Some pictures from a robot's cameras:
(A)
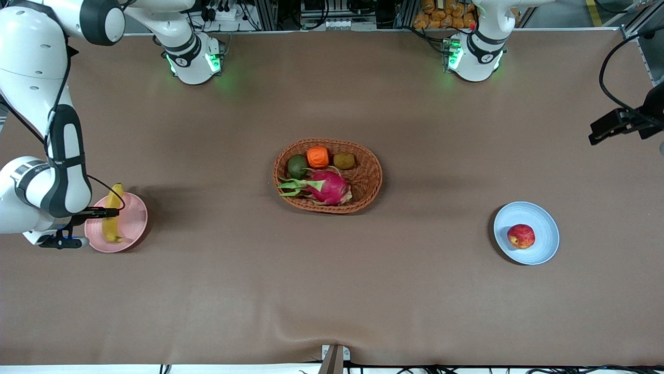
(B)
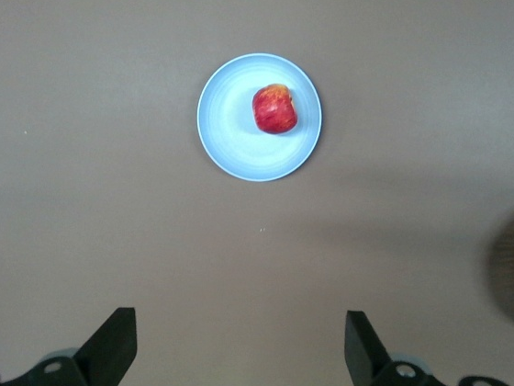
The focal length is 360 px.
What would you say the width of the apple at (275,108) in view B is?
5.8 cm

